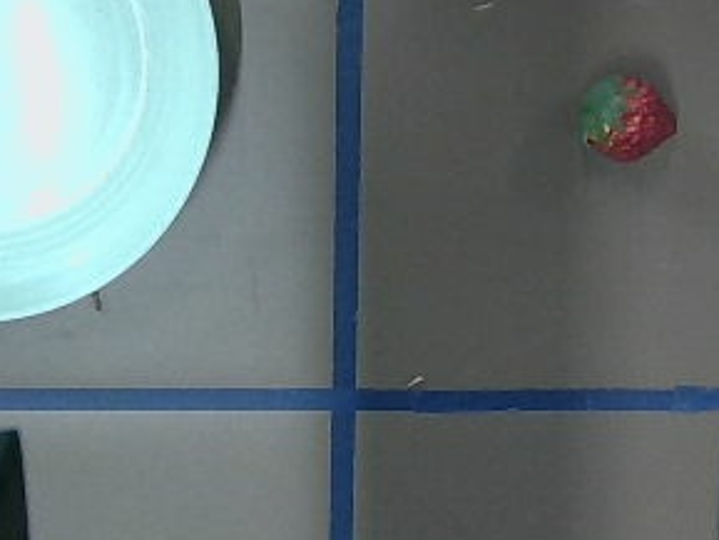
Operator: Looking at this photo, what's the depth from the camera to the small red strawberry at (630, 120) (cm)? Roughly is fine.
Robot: 42 cm
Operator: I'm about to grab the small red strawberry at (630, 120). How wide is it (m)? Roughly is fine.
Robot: 0.03 m
